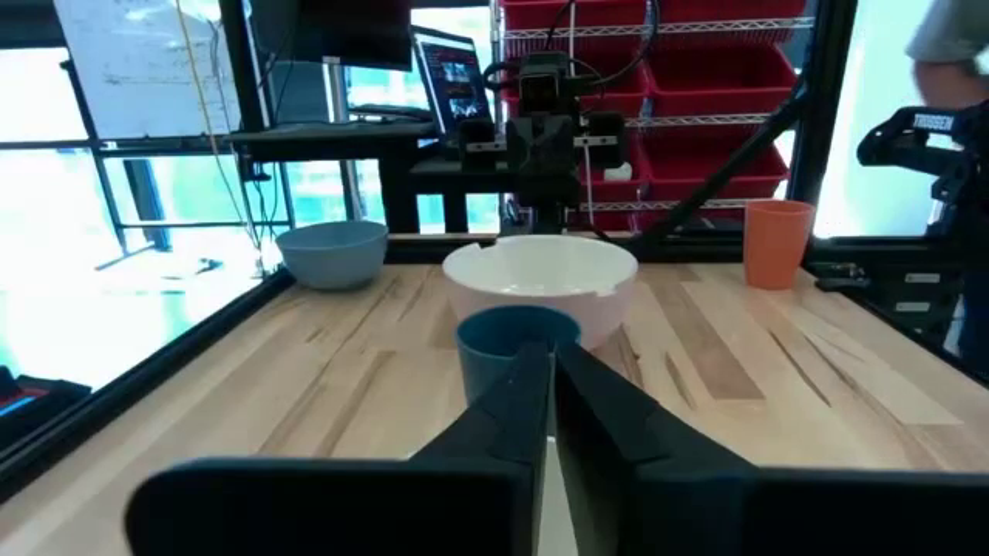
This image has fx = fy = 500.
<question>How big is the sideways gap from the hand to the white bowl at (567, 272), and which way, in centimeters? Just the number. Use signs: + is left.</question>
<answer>-6.3</answer>
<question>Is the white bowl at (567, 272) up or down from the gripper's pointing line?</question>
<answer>down</answer>
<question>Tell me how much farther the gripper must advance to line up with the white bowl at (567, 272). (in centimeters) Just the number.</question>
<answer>41.6</answer>
